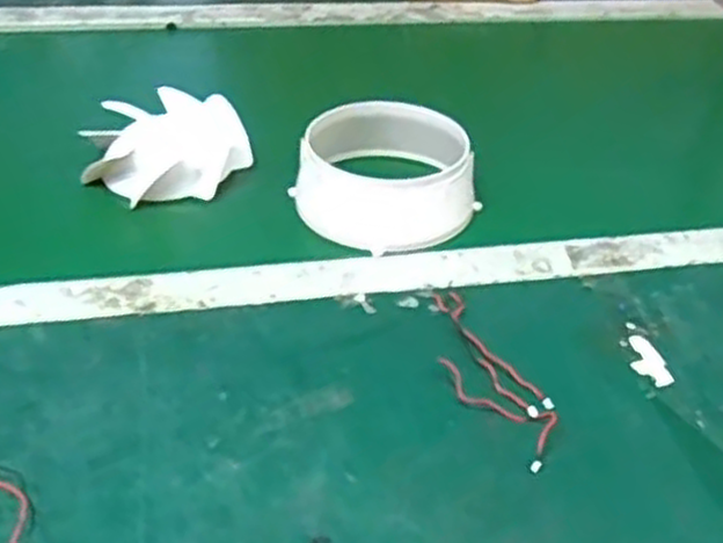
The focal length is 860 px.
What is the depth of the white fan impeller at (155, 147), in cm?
61.5
